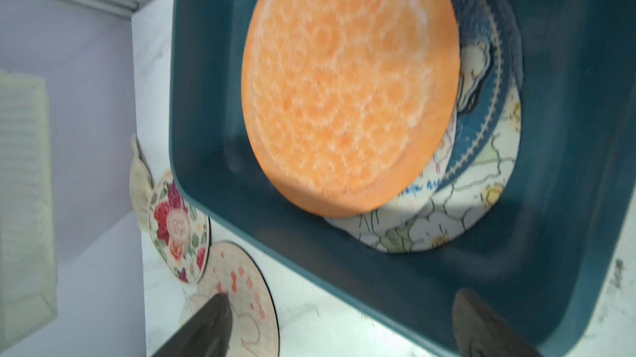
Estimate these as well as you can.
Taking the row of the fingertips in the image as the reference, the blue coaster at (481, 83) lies above it.
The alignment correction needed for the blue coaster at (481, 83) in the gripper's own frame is 88 mm to the right and 48 mm up.
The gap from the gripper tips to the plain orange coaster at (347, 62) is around 158 mm.
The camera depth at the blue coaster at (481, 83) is 173 mm.
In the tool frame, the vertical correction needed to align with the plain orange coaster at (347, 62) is 54 mm up.
